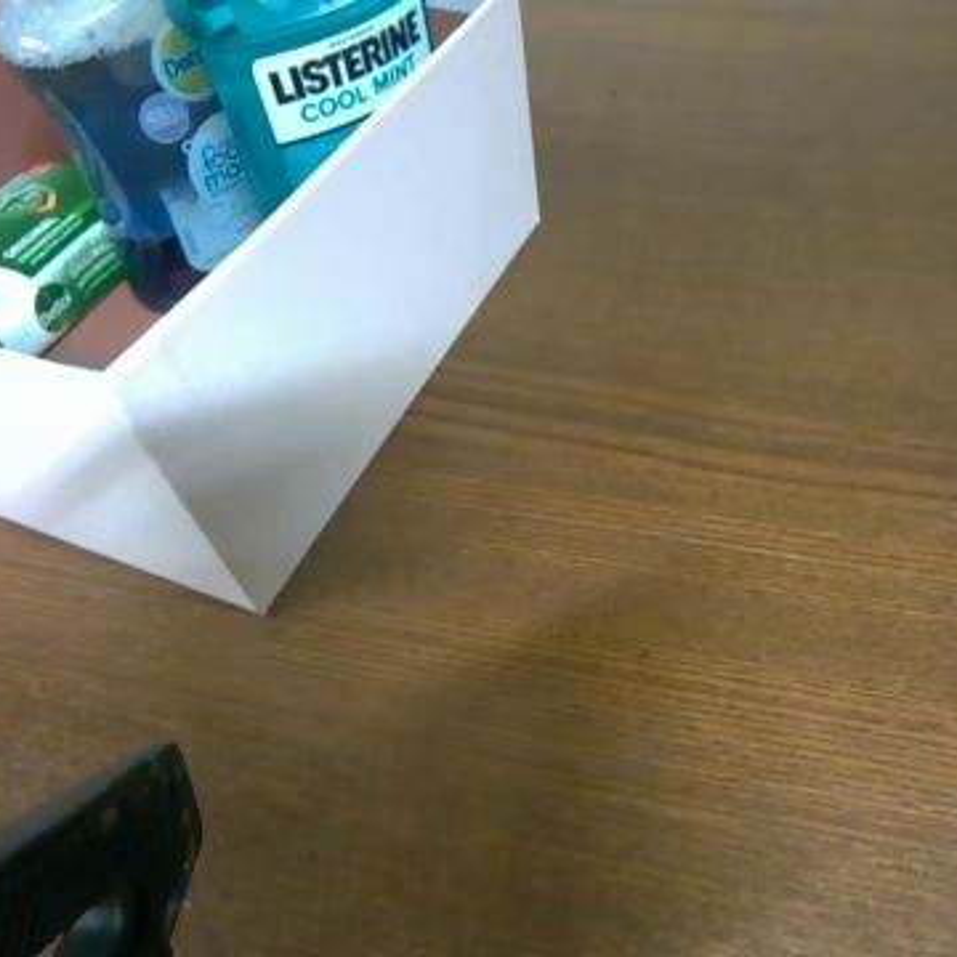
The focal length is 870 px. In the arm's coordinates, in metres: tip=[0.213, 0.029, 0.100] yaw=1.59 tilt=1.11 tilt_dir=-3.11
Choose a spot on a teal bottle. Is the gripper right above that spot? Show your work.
Teal bottle: pixel (307, 57)
Spot straight below the gripper: below the image
Error right in the image ≈ -0.084 m
Error up in the image ≈ 0.202 m
Image right, in the arm's axes = (cos(yaw), sin(yaw)) = (cos(1.59), sin(1.59)) = (-0.019, 1.000)
Image up, in the arm's axes = (-sin(yaw), cos(yaw)) = (-1.000, -0.019)
Move = error right × image right + error up × image up = -0.084 × (-0.019, 1.000) + 0.202 × (-1.000, -0.019) = (-0.200, -0.088) m
New position = tip + move = (0.213, 0.029) + (-0.200, -0.088) = (0.013, -0.059) m
Length of the move = √((-0.200)² + (-0.088)²) = 0.219 m
Lined up (within 0.02 m)? 0.219 ≥ 0.02, so no
